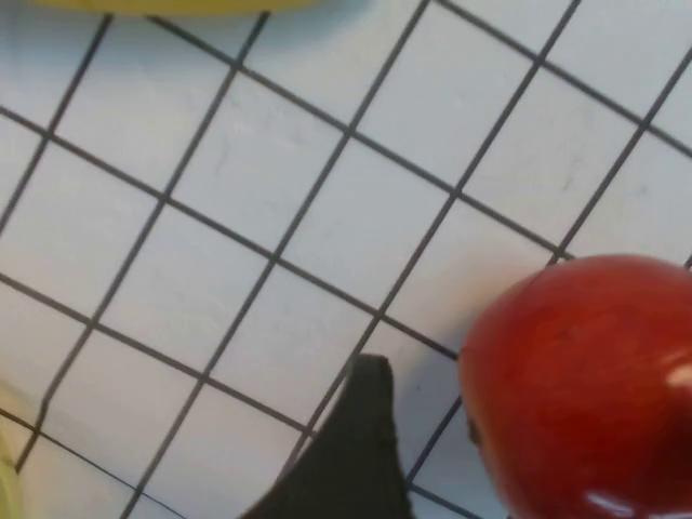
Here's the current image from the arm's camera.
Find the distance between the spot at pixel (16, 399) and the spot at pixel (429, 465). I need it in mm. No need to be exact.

138 millimeters

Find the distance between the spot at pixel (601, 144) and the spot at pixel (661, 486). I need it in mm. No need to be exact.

110 millimeters

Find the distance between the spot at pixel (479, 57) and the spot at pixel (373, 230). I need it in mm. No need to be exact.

61 millimeters

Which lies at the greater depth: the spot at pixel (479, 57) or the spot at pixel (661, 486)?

The spot at pixel (479, 57)

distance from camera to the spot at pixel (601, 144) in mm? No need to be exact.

202 millimeters

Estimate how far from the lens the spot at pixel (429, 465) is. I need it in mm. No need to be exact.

222 millimeters

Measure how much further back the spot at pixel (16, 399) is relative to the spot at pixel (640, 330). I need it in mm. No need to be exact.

83 millimeters

